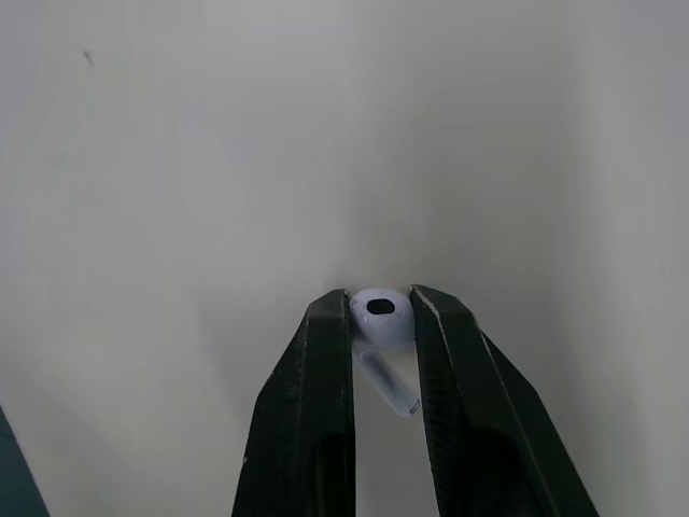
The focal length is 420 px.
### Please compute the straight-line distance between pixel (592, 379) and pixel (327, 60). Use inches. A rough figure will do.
Close to 4 inches.

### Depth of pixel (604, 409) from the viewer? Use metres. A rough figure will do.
Roughly 0.11 metres.

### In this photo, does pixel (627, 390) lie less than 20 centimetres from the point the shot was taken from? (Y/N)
Y.

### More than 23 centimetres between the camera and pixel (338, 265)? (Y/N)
N.

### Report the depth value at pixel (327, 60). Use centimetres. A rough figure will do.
Somewhere near 9 centimetres.

